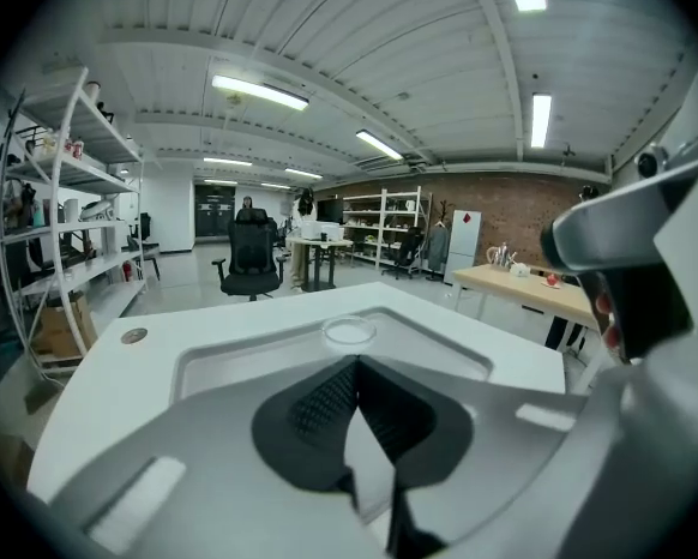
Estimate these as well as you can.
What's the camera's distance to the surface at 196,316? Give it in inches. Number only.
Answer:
9.7
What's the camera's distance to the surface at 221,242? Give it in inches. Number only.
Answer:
162.5
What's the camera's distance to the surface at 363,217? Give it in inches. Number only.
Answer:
152.9
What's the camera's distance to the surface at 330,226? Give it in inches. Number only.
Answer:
70.0
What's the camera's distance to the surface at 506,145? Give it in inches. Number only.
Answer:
60.9
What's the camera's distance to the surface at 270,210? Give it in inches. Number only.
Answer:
162.9
